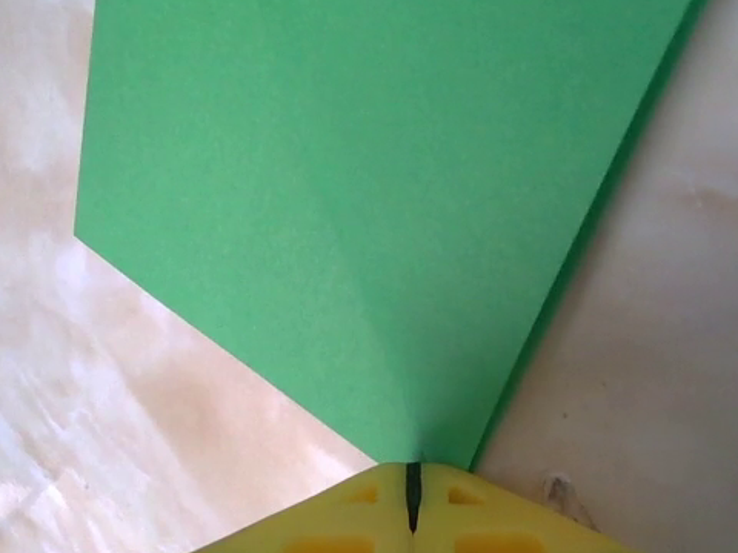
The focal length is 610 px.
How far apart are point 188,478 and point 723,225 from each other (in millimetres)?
113

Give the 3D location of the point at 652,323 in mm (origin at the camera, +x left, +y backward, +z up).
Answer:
(-34, -69, -6)

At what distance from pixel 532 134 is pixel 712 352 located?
0.108ft

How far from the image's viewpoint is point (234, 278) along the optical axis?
0.352 ft

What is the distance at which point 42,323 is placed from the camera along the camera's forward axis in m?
0.148

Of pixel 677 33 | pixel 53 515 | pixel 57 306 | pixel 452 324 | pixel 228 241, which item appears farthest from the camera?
pixel 53 515

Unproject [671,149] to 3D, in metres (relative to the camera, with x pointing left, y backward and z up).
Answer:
(-0.033, -0.064, 0.014)

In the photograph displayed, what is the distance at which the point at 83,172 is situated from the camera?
12.4 centimetres

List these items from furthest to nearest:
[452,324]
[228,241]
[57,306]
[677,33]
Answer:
[57,306] > [228,241] > [452,324] > [677,33]

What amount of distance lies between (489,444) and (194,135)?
69mm

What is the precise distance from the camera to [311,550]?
0.238ft

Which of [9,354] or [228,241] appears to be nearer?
[228,241]

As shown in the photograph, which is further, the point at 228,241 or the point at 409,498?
the point at 228,241

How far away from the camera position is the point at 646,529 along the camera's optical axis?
0.250ft

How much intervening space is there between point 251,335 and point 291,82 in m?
0.044

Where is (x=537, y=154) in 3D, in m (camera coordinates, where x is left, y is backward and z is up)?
(-0.020, -0.072, 0.015)

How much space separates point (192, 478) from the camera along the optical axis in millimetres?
129

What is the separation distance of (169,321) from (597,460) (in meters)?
0.082

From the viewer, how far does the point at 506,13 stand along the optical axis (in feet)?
0.229

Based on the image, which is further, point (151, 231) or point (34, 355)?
point (34, 355)

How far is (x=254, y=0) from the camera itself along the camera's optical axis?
0.295 ft

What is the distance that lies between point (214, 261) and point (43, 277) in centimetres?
5.8

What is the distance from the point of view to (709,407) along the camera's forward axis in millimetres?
68
